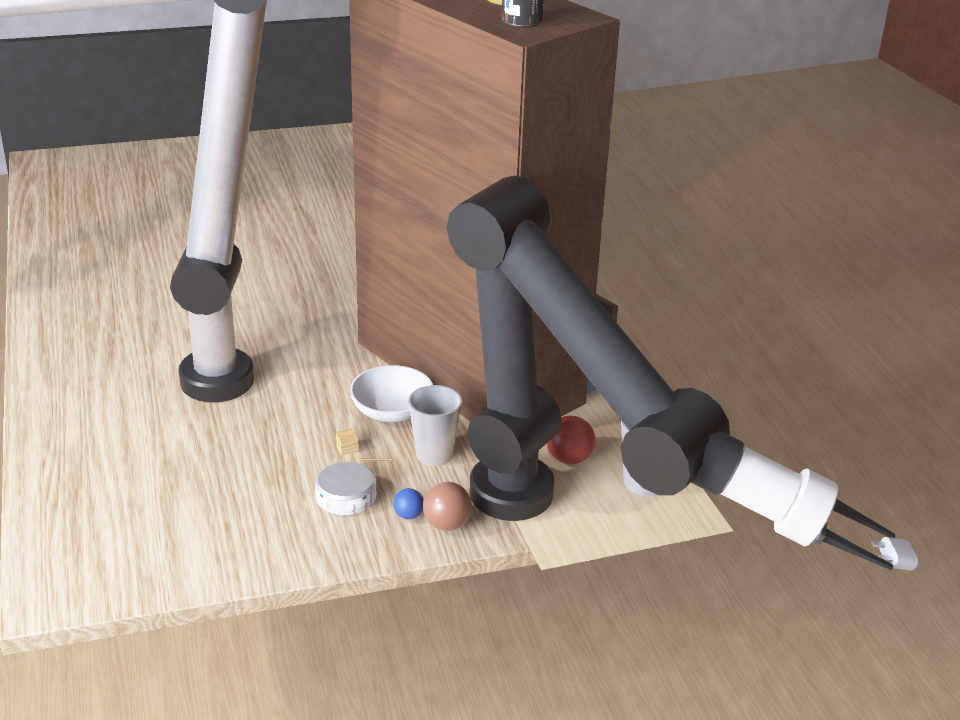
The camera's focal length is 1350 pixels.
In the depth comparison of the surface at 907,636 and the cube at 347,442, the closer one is the cube at 347,442.
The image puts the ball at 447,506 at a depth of 1.81 m.
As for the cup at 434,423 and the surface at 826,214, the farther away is the surface at 826,214.
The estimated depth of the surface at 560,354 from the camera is 2.00 m.
